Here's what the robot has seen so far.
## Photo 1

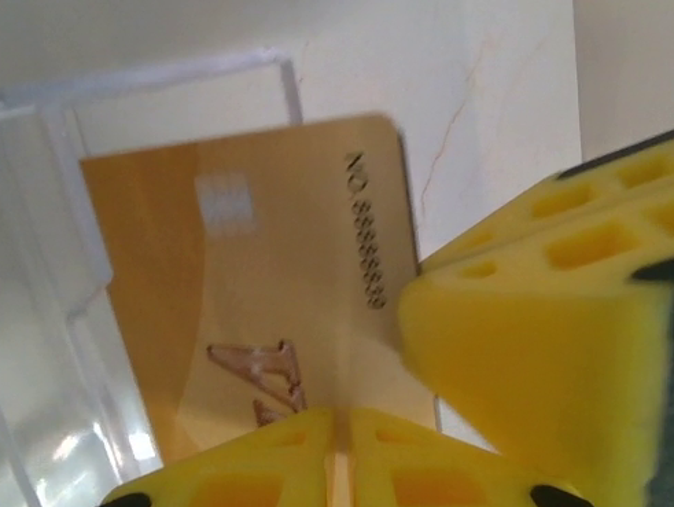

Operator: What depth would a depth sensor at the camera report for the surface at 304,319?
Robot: 0.089 metres
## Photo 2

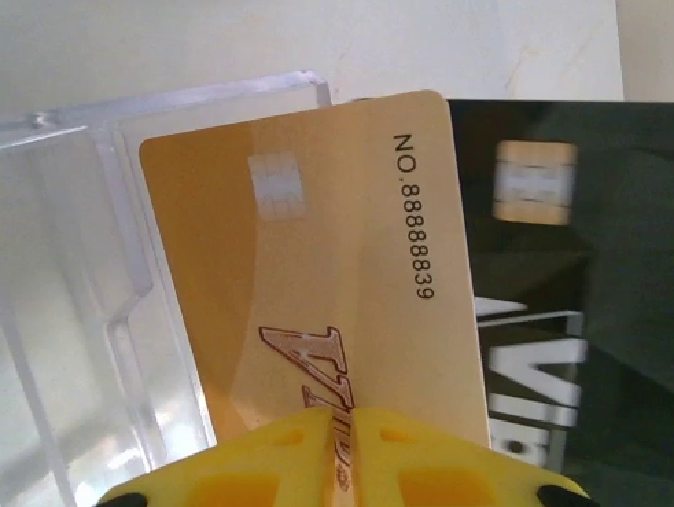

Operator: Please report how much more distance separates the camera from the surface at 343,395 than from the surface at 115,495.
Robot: 0.027 metres
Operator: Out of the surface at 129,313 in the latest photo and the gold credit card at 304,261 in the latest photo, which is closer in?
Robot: the gold credit card at 304,261 in the latest photo
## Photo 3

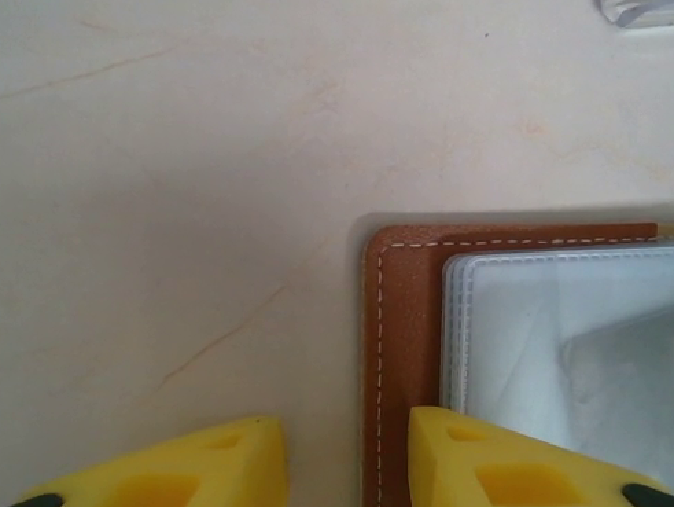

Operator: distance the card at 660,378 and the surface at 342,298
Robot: 0.062 metres
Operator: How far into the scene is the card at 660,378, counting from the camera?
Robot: 0.100 metres
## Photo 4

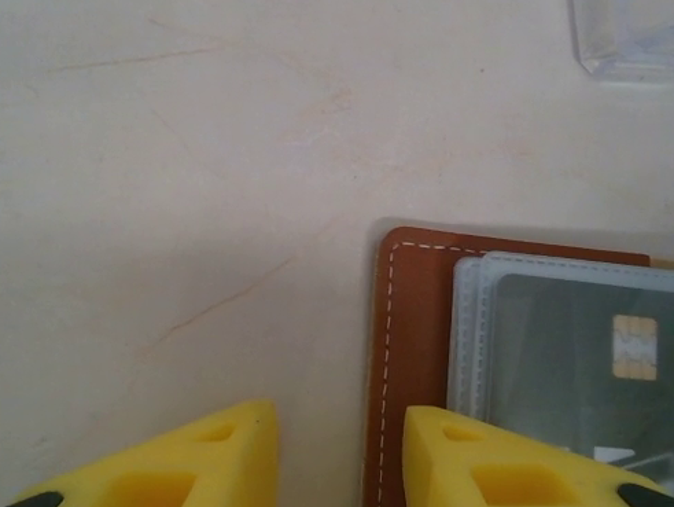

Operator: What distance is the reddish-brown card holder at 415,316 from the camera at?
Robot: 0.098 metres
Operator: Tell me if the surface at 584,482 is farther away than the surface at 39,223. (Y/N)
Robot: N
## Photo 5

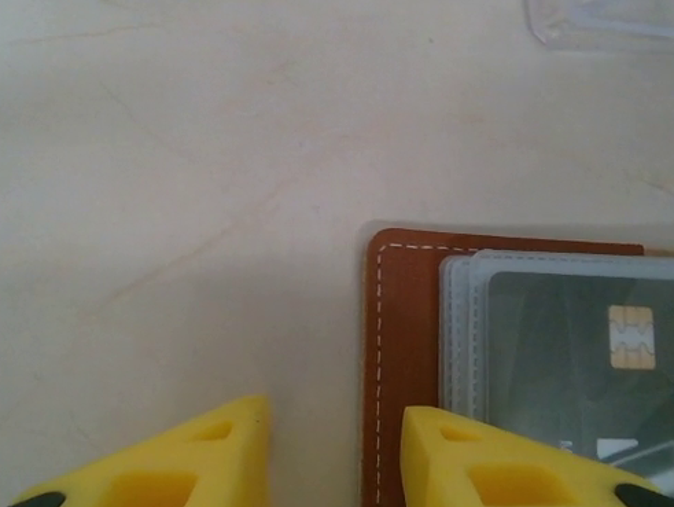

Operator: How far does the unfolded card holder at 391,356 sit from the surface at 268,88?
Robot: 0.056 metres
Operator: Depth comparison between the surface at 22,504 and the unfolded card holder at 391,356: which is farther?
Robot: the unfolded card holder at 391,356
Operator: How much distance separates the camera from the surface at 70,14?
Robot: 0.096 metres
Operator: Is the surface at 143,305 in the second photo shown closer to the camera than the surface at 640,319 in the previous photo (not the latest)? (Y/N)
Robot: N
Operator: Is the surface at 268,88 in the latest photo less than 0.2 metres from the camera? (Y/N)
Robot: Y
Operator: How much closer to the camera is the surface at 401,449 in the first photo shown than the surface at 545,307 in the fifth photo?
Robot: 0.029 metres
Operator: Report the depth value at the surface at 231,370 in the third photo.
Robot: 0.088 metres
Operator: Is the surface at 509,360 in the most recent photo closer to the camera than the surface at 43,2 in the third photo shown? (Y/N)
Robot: N
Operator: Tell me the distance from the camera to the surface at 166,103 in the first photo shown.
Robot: 0.135 metres
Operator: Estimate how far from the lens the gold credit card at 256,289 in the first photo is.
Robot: 0.089 metres
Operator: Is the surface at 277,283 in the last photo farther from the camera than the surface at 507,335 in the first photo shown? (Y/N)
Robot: Y
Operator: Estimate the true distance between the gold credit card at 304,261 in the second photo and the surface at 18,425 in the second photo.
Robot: 0.074 metres
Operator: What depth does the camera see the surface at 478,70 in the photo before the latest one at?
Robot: 0.109 metres
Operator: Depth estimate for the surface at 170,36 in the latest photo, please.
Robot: 0.100 metres
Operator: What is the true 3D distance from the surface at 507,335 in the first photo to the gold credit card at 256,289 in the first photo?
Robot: 0.040 metres
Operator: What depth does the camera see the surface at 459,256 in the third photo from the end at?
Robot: 0.093 metres
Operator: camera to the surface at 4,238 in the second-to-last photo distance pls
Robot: 0.086 metres
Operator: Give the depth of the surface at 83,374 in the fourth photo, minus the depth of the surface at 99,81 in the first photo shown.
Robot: -0.033 metres
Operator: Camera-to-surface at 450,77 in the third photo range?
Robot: 0.091 metres
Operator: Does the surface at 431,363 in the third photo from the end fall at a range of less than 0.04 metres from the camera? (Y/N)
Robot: N
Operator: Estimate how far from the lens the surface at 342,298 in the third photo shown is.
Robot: 0.091 metres
